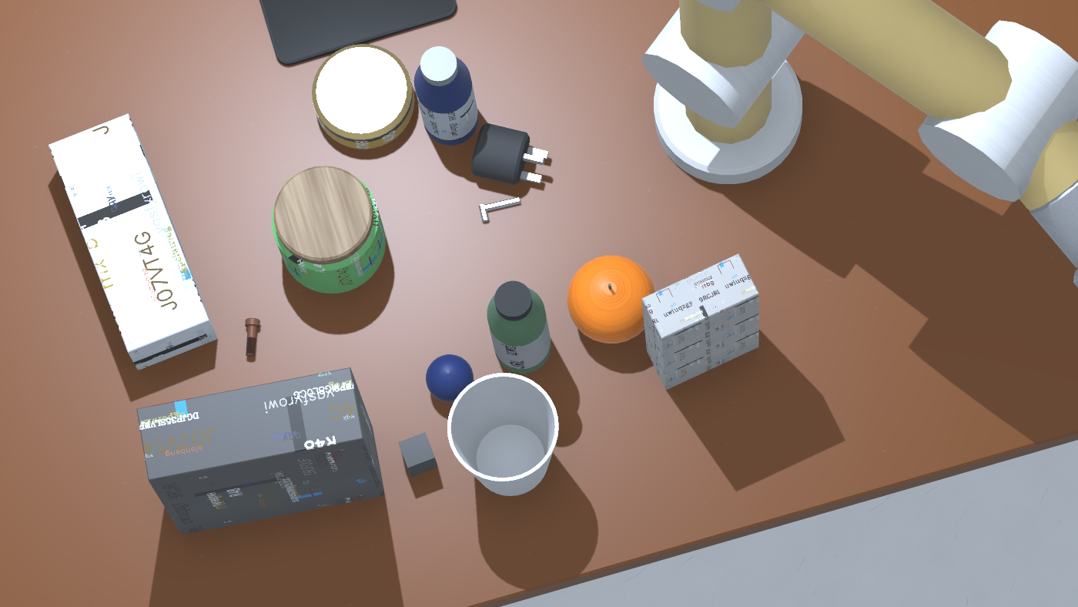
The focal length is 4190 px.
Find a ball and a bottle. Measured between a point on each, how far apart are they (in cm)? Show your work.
Ball: pixel (448, 377), depth ≈ 346.0 cm
Bottle: pixel (519, 327), depth ≈ 338.4 cm
Gap across the image ≈ 7.2 cm
Depth gap = 346.0 - 338.4 = 7.6 cm
Total distance = √(gap across the image² + depth gap²) = √(7.2² + 7.6²) = 10.5 cm
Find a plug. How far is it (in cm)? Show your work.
Pixel: (505, 155)
Opposite edges: (475, 147), (542, 164)
Size in pixels = √((542 - 475)² + (164 - 147)²) = 69 px
Actual size ≈ 5.9 cm
Distance from the camera = focal length · actual size / size in pixels = 4190 · 5.9 / 69 = 358.3 cm
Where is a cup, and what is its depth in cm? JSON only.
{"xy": [503, 432], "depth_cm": 348.1}
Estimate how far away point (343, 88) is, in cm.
353.6
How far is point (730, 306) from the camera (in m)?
3.333
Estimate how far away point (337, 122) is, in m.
3.528
